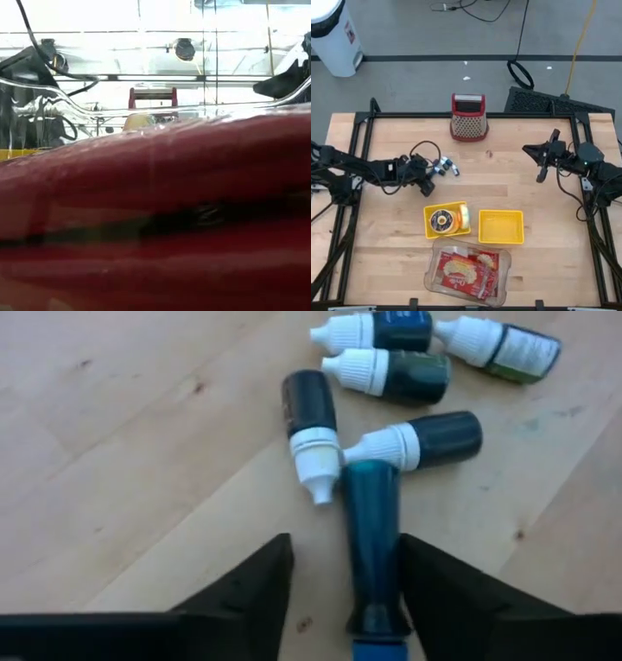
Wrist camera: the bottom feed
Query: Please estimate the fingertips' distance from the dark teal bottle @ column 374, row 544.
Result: The dark teal bottle @ column 374, row 544 is 1.6 cm away.
